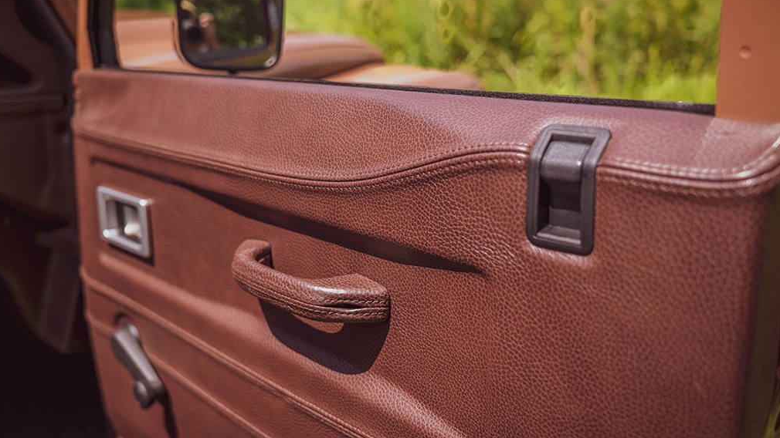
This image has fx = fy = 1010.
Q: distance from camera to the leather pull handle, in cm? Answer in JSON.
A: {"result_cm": 84.7}
